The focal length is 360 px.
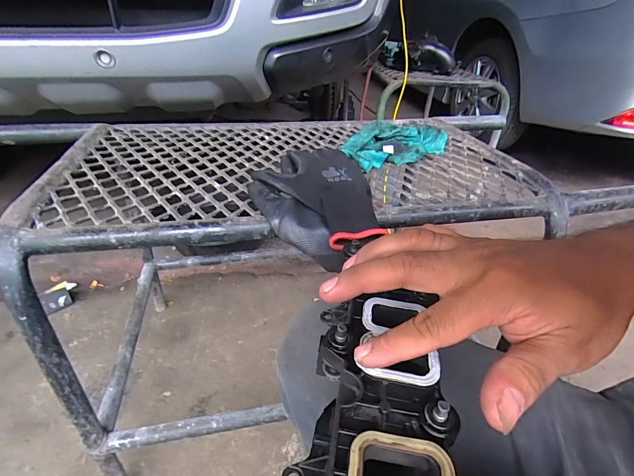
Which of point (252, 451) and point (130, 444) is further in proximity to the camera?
point (252, 451)

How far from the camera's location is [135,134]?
0.637 meters

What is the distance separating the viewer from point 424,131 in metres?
0.615

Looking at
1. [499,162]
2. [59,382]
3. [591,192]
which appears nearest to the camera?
[59,382]

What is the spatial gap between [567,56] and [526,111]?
0.219 m

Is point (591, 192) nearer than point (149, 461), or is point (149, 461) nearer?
point (591, 192)

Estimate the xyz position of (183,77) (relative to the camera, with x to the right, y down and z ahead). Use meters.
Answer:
(-0.244, -0.296, 0.672)

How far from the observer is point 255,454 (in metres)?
0.663

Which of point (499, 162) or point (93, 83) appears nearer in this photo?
point (499, 162)

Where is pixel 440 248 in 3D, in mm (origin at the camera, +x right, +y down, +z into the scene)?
(77, 7, 220)

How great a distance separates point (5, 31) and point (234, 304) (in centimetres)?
69.6

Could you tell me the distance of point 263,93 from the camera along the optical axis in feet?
2.596

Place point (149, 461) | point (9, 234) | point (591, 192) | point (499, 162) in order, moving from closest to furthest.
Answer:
point (9, 234) < point (591, 192) < point (499, 162) < point (149, 461)

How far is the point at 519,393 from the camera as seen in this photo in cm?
16.3

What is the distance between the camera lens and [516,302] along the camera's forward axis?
18.2 cm

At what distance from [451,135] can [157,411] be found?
780 mm

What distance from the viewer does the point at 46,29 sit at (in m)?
0.612

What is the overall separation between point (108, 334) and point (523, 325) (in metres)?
0.939

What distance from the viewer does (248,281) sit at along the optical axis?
1065 mm

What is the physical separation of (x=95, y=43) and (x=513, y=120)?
1673 millimetres

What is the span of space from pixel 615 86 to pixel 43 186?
1.589 meters

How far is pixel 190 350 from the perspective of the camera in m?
0.850

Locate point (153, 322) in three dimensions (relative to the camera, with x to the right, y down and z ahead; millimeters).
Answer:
(-407, 212, 916)
